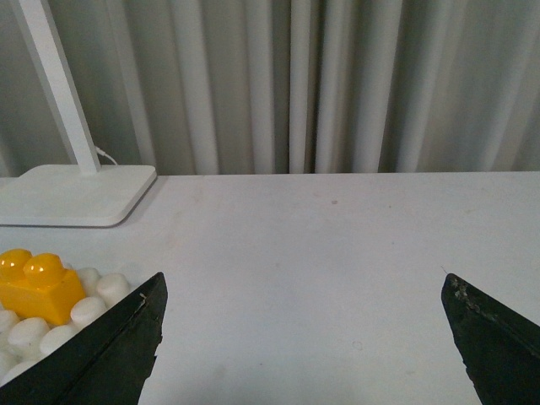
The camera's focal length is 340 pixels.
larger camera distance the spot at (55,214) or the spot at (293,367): the spot at (55,214)
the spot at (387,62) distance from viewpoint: 49.6 cm
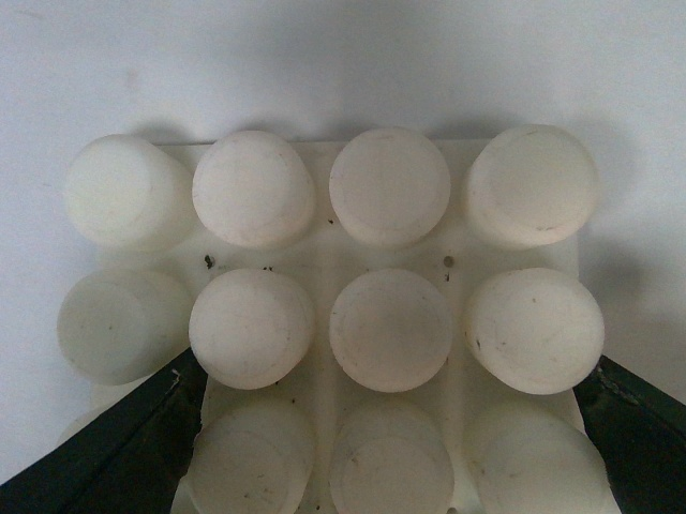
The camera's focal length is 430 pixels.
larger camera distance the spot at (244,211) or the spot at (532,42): the spot at (532,42)
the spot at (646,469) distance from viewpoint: 7.5 cm
